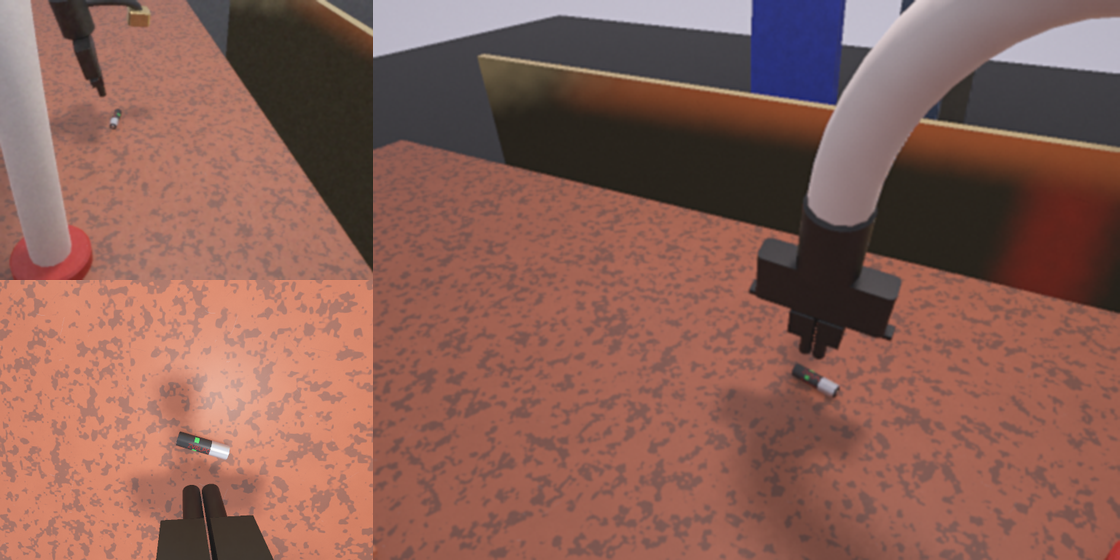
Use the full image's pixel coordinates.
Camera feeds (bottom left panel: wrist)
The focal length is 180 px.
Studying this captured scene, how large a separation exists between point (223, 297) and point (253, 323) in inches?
1.39

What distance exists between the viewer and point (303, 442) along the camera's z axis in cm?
16.9

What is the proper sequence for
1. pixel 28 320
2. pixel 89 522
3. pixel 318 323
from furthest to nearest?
pixel 89 522 > pixel 28 320 > pixel 318 323

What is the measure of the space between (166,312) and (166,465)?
0.15 metres

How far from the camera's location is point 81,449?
0.622ft

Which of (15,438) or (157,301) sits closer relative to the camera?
(157,301)

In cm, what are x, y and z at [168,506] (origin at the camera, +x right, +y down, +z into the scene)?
(-1.9, 9.3, 19.0)

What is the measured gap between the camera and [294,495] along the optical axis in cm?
17.6

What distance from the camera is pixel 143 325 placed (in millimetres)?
168

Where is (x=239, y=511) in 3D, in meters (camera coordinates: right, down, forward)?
(0.055, 0.095, 0.183)

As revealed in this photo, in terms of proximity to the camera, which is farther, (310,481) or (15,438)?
(15,438)

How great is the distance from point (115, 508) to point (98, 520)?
26 mm

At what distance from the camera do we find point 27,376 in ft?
0.60

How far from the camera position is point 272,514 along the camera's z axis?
181 millimetres

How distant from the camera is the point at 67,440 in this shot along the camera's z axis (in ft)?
0.62

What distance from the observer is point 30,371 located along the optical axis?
0.601ft

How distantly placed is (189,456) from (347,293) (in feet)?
0.66
